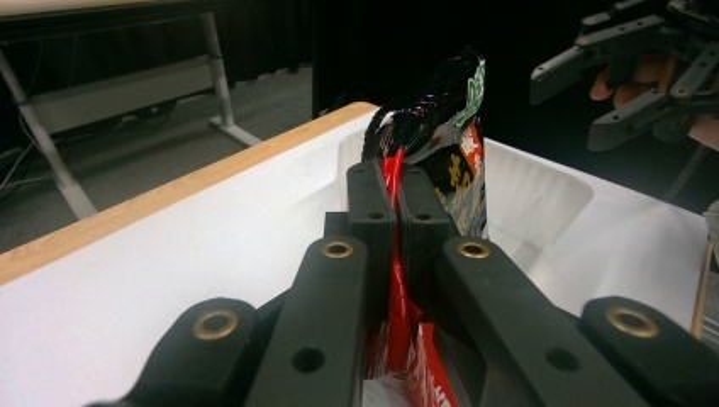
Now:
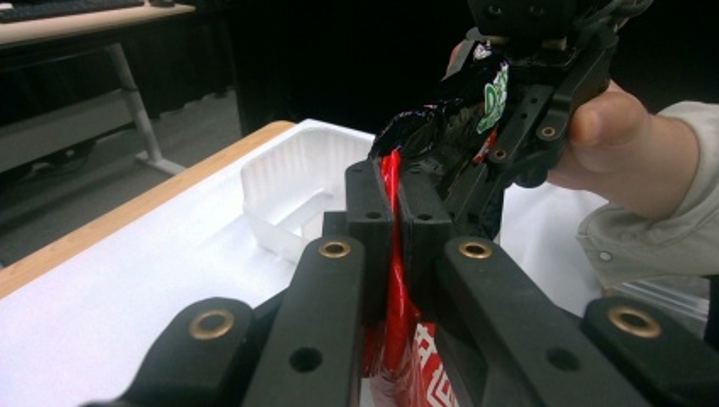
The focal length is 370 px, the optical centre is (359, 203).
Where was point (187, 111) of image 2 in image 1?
[260, 82]
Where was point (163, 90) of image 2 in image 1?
[242, 60]
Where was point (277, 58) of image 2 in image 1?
[356, 40]
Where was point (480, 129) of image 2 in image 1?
moved
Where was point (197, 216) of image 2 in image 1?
[285, 181]
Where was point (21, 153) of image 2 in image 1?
[117, 105]
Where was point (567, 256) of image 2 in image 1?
[653, 276]
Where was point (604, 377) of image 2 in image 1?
on the gripper
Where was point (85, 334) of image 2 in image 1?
[189, 270]
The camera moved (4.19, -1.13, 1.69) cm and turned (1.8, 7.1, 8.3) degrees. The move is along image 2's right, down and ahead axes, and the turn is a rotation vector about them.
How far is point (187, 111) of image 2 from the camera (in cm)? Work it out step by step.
Match in image 1: (260, 82)
Lens distortion: small
With the camera's turn undone = (260, 82) rotated by (-1.8, -7.1, -8.3) degrees = (194, 109)
Shift in x = 194 − 187 = 7 px, too small to triangulate
Depth ≈ 242.7 cm
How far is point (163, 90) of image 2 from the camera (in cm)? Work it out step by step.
Match in image 1: (242, 60)
Lens distortion: small
With the camera's turn undone = (242, 60) rotated by (-1.8, -7.1, -8.3) degrees = (171, 89)
Shift in x = 171 − 163 = 8 px, too small to triangulate
Depth ≈ 223.9 cm
